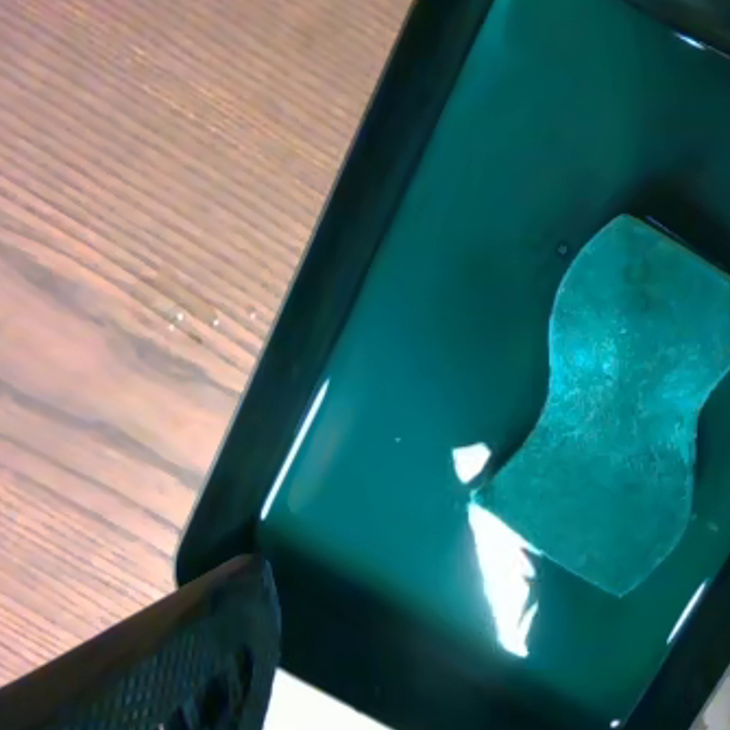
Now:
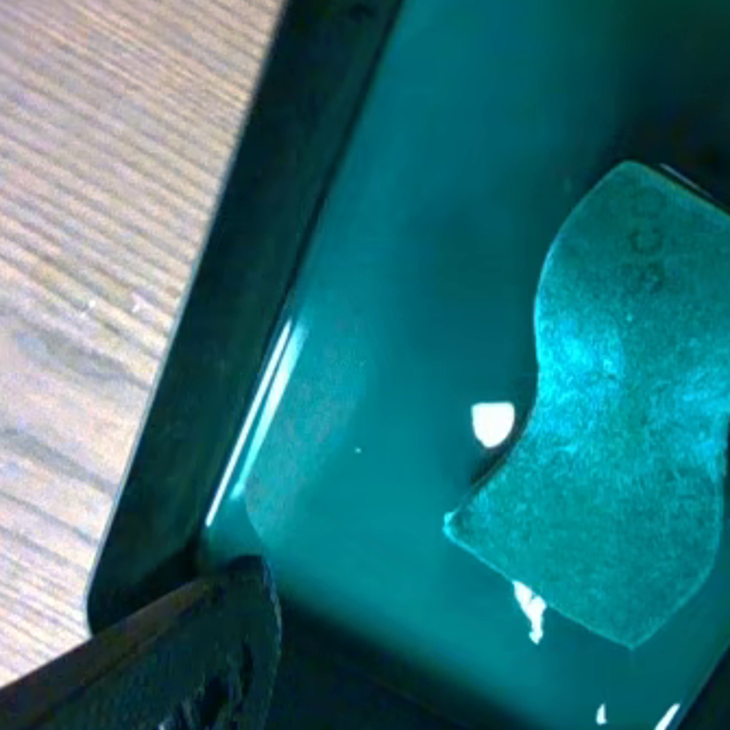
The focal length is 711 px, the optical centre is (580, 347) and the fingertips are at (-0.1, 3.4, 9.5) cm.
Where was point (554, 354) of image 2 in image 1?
[564, 360]
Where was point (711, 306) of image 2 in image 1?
[685, 323]
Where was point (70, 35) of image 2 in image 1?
[184, 105]
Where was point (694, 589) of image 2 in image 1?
[669, 550]
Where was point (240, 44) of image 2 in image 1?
[321, 116]
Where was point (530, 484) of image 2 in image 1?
[542, 463]
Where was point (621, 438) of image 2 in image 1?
[614, 425]
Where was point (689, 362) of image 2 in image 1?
[668, 366]
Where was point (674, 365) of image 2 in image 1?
[656, 368]
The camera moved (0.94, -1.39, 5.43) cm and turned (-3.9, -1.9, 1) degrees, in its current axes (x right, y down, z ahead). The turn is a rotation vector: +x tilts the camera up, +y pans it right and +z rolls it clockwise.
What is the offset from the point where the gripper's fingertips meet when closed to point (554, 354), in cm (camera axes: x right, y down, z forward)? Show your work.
Match in image 1: (564, 360)
Lens distortion: small
With the camera's turn undone = (564, 360) rotated by (3.9, 1.9, -1) degrees = (587, 312)
Disparity in y = 312 − 354 = -42 px
Pixels from centre = 312 − 347 = -35 px
Depth = (focal length × move down − pixels from centre × move ahead) ÷ disparity = (711 × (-1.39) − (-35) × 5.43) ÷ (-42) = (-988.29 − (-190.05)) ÷ (-42) = -798.24 ÷ (-42) = 19.0 cm
Right of the camera = (x − centre x) × depth ÷ focal length = (554 − 580) × 19.0 ÷ 711 = -0.7 cm
Down from the camera = (y − centre y) × depth ÷ focal length = (354 − 347) × 19.0 ÷ 711 = 0.2 cm
Offset = (right, down, depth) − fingertips = (-0.7, 0.2, 19.0) − (-0.1, 3.4, 9.5) = (-0.6, -3.2, 9.5) cm
Between the fingers? no
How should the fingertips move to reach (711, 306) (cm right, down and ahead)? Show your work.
Match in image 1: (685, 323)
Lens distortion: small
With the camera's turn undone = (685, 323) rotated by (3.9, 1.9, -1) degrees = (709, 272)
Disparity in y = 272 − 306 = -34 px
Pixels from centre = 272 − 347 = -75 px
Depth = (focal length × move down − pixels from centre × move ahead) ÷ disparity = (711 × (-1.39) − (-75) × 5.43) ÷ (-34) = (-988.29 − (-407.25)) ÷ (-34) = -581.04 ÷ (-34) = 17.1 cm
Right of the camera = (x − centre x) × depth ÷ focal length = (711 − 580) × 17.1 ÷ 711 = 3.2 cm
Down from the camera = (y − centre y) × depth ÷ focal length = (306 − 347) × 17.1 ÷ 711 = -1.0 cm
Offset = (right, down, depth) − fingertips = (3.2, -1.0, 17.1) − (-0.1, 3.4, 9.5) = (3.3, -4.4, 7.6) cm
Between the fingers? no
